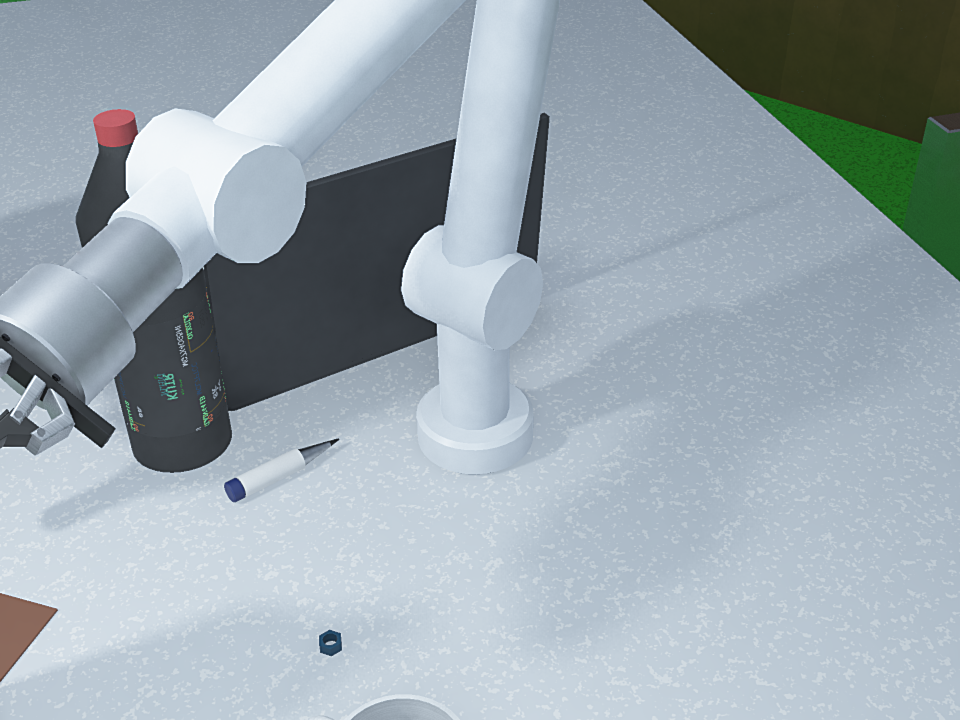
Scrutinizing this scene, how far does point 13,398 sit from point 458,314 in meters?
0.463

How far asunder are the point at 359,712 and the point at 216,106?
1.100 meters

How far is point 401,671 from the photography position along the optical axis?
862 millimetres

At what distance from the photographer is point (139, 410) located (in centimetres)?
99.8

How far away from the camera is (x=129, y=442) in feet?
3.504

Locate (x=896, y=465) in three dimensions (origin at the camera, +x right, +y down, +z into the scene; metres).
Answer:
(0.357, 0.091, 1.031)

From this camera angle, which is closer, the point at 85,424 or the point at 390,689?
the point at 85,424

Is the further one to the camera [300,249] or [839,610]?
[300,249]

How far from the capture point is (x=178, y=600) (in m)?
0.919

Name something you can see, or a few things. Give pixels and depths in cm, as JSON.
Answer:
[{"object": "nut", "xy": [327, 638], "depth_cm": 88.2}]

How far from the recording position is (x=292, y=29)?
184.1cm

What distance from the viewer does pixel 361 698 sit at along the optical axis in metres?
0.844

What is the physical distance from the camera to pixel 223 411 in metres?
1.041

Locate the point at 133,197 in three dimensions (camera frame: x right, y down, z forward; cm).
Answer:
(-20.9, -9.8, 72.5)

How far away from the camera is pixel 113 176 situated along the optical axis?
88.8 centimetres

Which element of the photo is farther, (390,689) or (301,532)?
(301,532)

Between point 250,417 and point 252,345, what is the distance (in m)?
0.072

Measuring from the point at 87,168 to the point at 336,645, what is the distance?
84.9 cm
